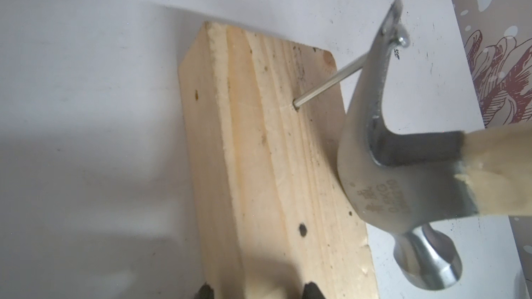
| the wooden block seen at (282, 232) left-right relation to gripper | right |
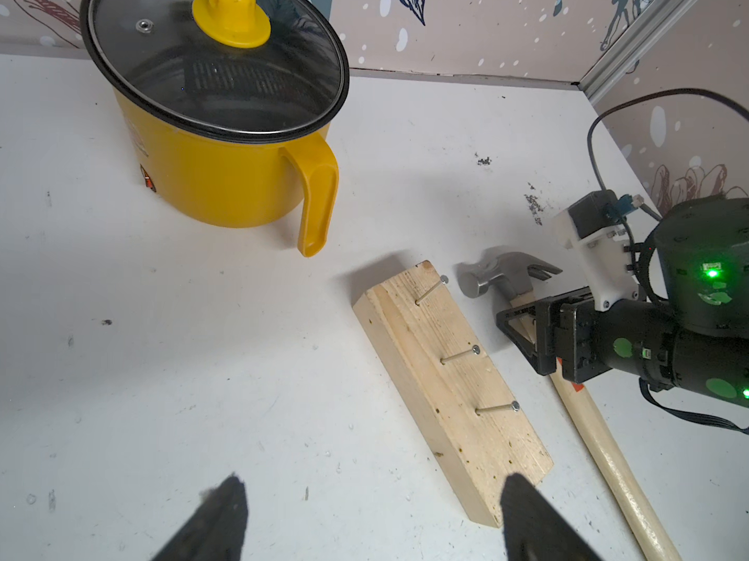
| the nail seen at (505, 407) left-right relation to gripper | right |
